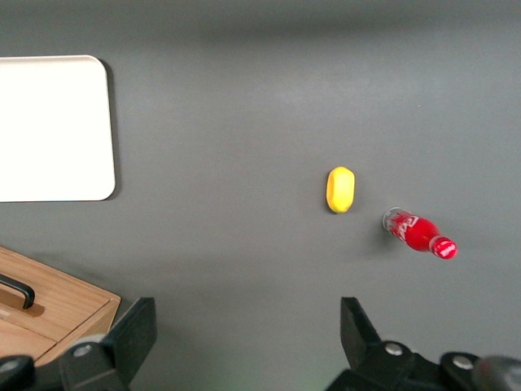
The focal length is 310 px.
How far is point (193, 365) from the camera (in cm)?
64.5
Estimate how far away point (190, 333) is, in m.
0.64
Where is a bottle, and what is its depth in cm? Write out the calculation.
Position in the image: (411, 228)
Endpoints: (412, 248), (428, 220)
Size in the image = √((428 − 412)² + (248 − 220)²) = 32 px
Actual size ≈ 4.9 cm
Distance = focal length × actual size / size in the image = 310 × 4.9 / 32 = 47.5 cm
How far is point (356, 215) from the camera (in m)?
0.60
